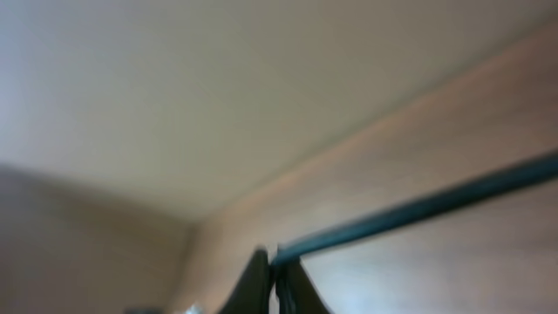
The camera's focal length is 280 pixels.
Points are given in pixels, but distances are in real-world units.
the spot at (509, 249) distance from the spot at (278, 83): 41.4 centimetres
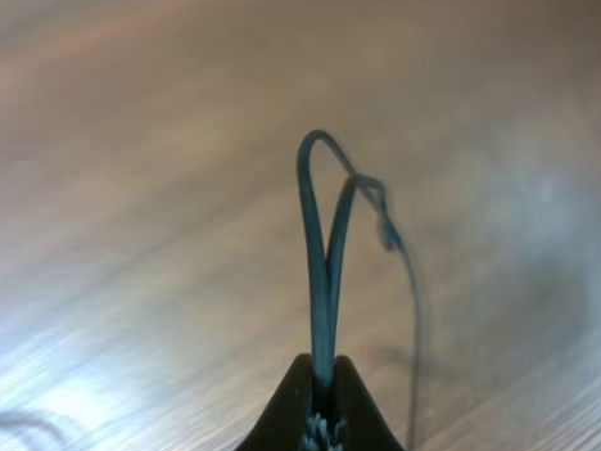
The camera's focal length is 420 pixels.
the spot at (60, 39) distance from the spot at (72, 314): 23.0 centimetres
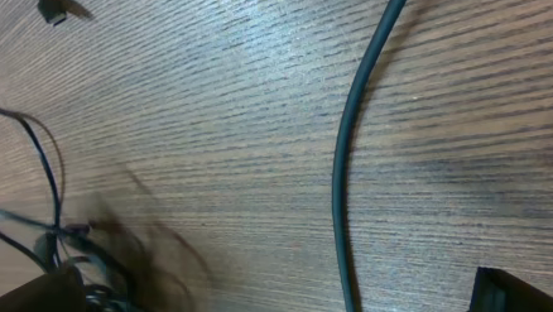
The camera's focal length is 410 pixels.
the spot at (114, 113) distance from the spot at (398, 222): 15.3 centimetres
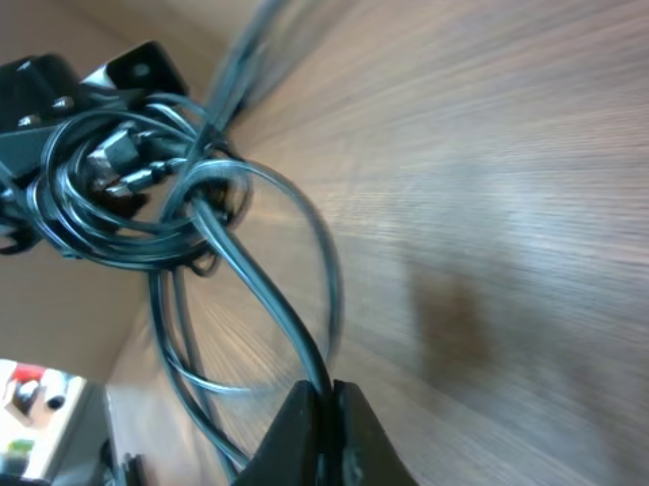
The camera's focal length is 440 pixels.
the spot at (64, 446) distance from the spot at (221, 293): 191.1 centimetres
